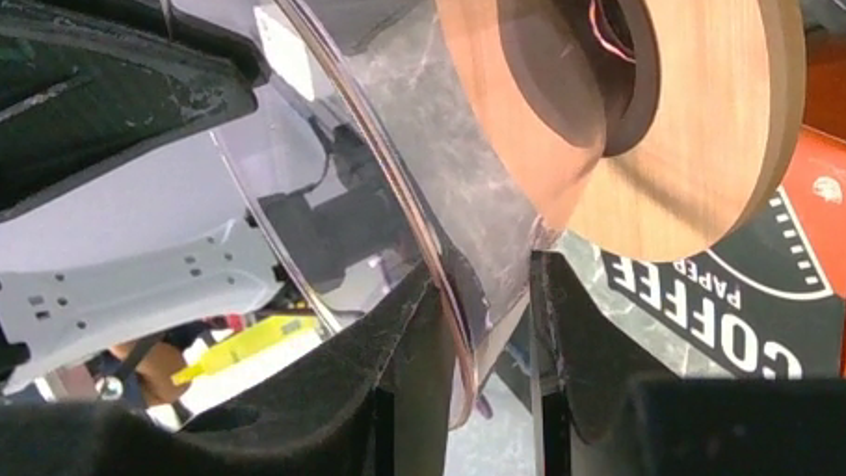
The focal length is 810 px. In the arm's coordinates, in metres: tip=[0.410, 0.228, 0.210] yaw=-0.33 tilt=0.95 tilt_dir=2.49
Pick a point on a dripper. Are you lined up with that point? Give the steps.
Dripper: at (417, 103)
Where the gripper would land if it went straight down: (705, 161)
Offset right in the picture ≈ -0.011 m
Offset up in the picture ≈ 0.031 m
Picture right, in the arm's axes = (cos(yaw), sin(yaw)) = (cos(-0.33), sin(-0.33)) = (0.946, -0.324)
Picture up, in the arm's axes = (-sin(yaw), cos(yaw)) = (0.324, 0.946)
Move = offset right * picture right + offset up * picture up = -0.011 * (0.946, -0.324) + 0.031 * (0.324, 0.946) = (0.000, 0.033) m
New position = tip + move = (0.410, 0.228) + (0.000, 0.033) = (0.410, 0.261) m
Length of the move = sqrt(0.000^2 + 0.033^2) = 0.033 m
Lined up (within 0.02 m)? 0.033 >= 0.02, so no
